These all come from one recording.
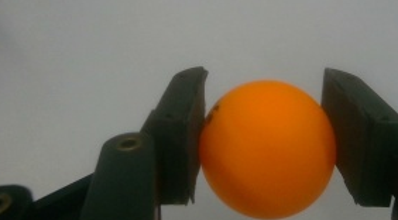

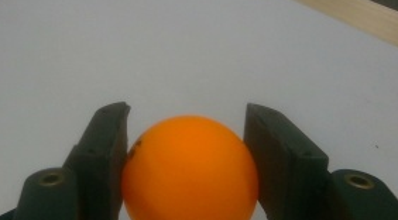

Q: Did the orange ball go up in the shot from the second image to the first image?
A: Yes
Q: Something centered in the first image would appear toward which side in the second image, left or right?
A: Left
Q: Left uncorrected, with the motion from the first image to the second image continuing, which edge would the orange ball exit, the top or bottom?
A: Bottom
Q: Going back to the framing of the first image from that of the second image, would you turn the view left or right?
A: Left
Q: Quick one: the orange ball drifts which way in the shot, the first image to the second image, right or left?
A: Left
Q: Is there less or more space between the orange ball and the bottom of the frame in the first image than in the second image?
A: More
